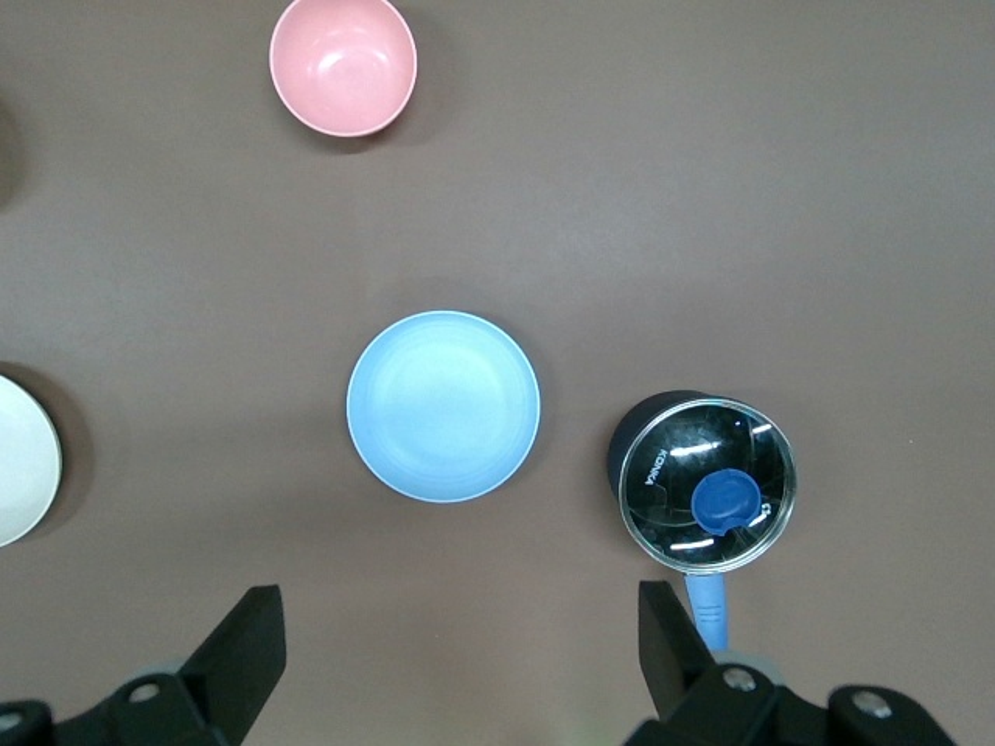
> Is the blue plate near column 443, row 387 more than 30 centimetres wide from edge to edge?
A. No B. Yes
A
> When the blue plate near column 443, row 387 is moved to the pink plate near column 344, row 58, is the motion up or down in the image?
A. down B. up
B
